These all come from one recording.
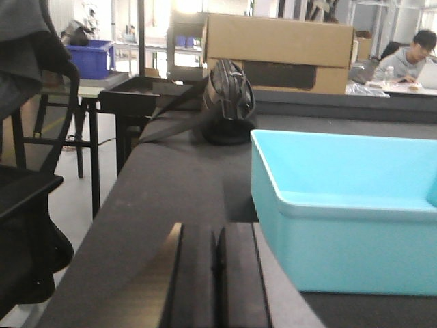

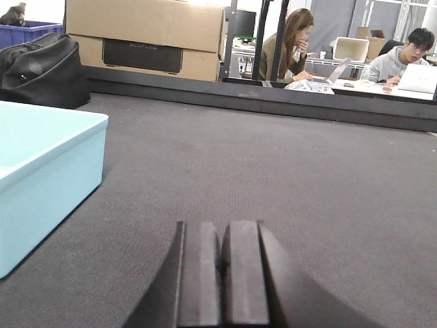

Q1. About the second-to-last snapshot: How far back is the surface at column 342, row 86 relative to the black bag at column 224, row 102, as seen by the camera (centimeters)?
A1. 40.8 centimeters

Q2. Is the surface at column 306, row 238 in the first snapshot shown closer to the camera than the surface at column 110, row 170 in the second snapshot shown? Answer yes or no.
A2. yes

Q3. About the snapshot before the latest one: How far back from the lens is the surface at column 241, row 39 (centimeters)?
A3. 106.6 centimeters

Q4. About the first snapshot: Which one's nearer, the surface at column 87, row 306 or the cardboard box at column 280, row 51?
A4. the surface at column 87, row 306

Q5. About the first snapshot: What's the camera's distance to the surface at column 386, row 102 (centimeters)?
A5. 111.9 centimeters

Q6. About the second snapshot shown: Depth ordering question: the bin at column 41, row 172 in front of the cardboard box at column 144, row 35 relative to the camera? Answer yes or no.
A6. yes

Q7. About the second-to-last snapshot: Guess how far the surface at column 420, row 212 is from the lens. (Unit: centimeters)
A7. 29.6 centimeters

